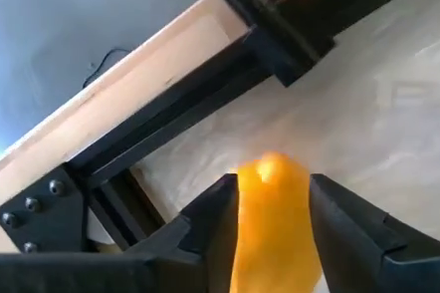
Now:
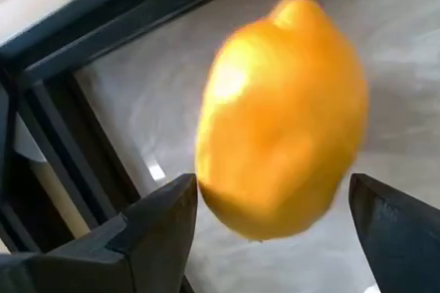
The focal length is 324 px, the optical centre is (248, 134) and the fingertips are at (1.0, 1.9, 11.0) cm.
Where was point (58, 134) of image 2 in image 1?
[123, 219]
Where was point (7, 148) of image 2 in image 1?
[83, 237]
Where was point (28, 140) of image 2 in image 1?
[98, 227]
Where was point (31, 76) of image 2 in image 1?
[99, 177]
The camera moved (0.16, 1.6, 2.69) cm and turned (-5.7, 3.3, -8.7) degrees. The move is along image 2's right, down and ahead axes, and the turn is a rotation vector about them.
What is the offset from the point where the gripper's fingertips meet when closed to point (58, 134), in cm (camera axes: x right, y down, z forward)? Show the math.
Same point in image 1: (123, 219)
Lens distortion: small
Corrected for the turn = (123, 219) rotated by (5.7, -3.3, 8.7) degrees = (94, 166)
Parallax in x = 94 - 58 = 36 px
Pixels from centre = 94 - 248 = -154 px
Depth = (focal length * move right - pixels from centre * move ahead) / parallax = (324 * 0.16 - (-154) * 2.69) / 36 = (51.84 - (-414.26)) / 36 = 466.1 / 36 = 12.9 cm
Right of the camera = (x - centre x) * depth / focal length = (58 - 248) * 12.9 / 324 = -7.6 cm
Down from the camera = (y - centre y) * depth / focal length = (134 - 134) * 12.9 / 324 = 0.0 cm
Offset = (right, down, depth) - fingertips = (-7.6, 0.0, 12.9) - (1.0, 1.9, 11.0) = (-8.6, -1.9, 1.9) cm
Between the fingers? no
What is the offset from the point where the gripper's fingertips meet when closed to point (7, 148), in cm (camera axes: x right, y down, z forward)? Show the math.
Same point in image 1: (83, 237)
Lens distortion: small
Corrected for the turn = (83, 237) rotated by (5.7, -3.3, 8.7) degrees = (51, 178)
Parallax in x = 51 - 7 = 44 px
Pixels from centre = 51 - 248 = -197 px
Depth = (focal length * move right - pixels from centre * move ahead) / parallax = (324 * 0.16 - (-197) * 2.69) / 44 = (51.84 - (-529.93)) / 44 = 581.77 / 44 = 13.2 cm
Right of the camera ~ -10.0 cm
Down from the camera ~ 0.6 cm
Offset = (right, down, depth) - fingertips = (-10.0, 0.6, 13.2) - (1.0, 1.9, 11.0) = (-11.0, -1.3, 2.2) cm
Between the fingers? no
